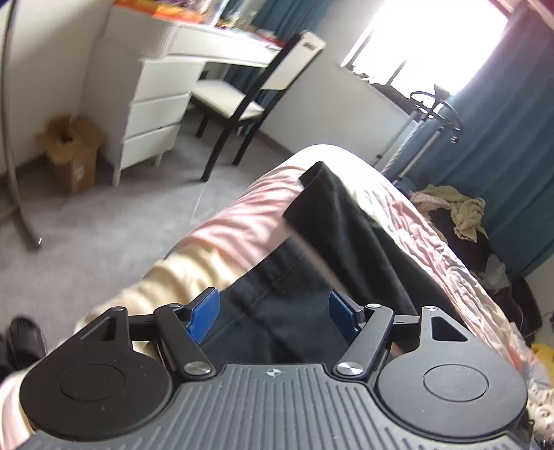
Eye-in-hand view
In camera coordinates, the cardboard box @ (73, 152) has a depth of 73.8 cm.
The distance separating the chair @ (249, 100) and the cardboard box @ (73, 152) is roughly 76.5 cm.
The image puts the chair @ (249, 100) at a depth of 101.8 cm.
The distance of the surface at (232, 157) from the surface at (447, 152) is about 144.7 cm.
